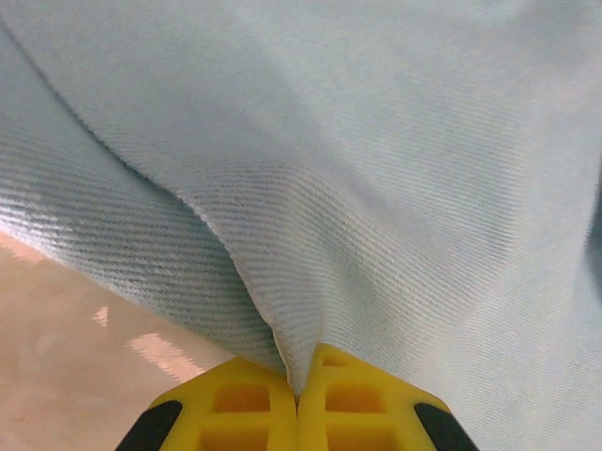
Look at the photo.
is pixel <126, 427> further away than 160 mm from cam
no
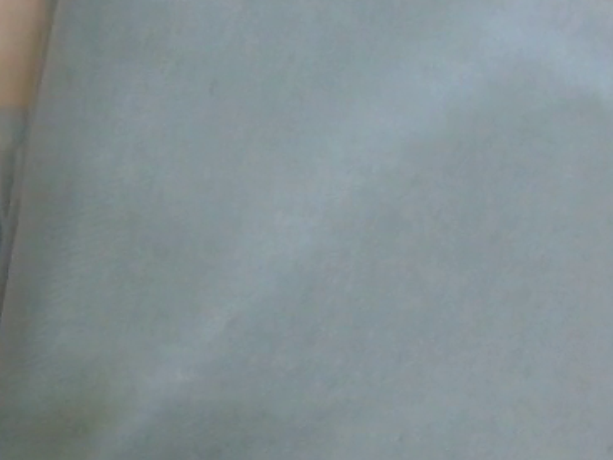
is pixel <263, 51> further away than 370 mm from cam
no
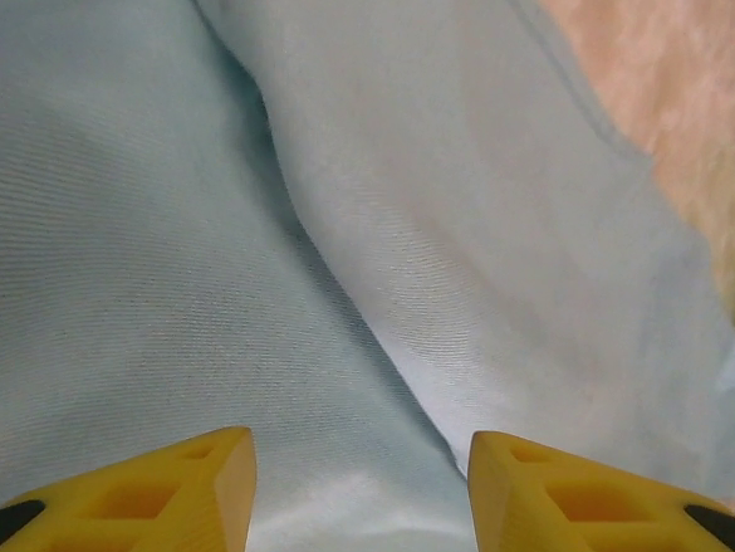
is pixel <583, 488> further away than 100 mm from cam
no
